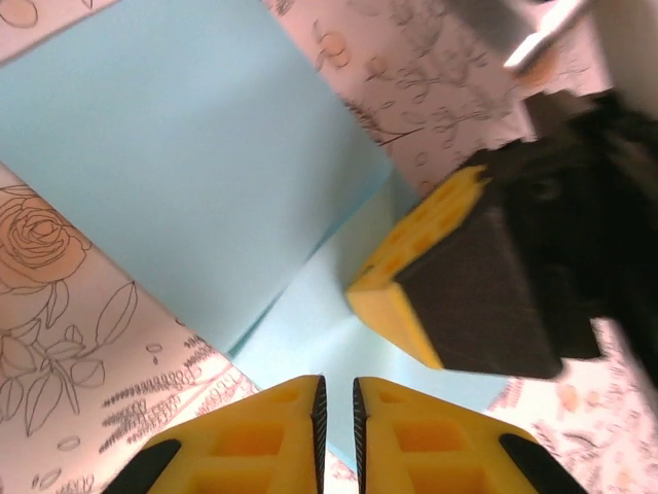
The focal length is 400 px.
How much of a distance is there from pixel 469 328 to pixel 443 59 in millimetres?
123

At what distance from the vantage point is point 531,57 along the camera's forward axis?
8.7cm

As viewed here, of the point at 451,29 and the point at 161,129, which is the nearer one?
the point at 161,129

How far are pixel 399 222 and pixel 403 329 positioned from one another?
0.155 ft

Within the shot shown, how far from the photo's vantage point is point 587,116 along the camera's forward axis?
0.108 metres

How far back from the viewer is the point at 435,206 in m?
0.133

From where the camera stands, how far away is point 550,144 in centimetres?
10.3

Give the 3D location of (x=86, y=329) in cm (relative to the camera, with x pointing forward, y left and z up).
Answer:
(11.9, 7.4, -2.5)

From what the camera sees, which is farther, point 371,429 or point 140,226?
point 140,226

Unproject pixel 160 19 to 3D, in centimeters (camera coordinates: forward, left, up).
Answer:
(12.9, 5.6, 7.4)

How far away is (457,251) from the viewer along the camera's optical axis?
0.104 metres

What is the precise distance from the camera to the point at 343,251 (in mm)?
154

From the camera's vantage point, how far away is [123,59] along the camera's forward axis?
12.5 cm

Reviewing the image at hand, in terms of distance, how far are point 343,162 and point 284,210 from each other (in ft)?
0.102

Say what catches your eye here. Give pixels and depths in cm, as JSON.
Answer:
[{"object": "flowered table", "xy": [51, 340], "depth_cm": 11.6}, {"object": "sheet", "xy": [175, 154], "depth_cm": 13.0}]

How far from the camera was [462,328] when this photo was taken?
0.115m

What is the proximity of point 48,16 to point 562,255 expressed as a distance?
0.160 meters

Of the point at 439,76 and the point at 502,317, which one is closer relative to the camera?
the point at 502,317
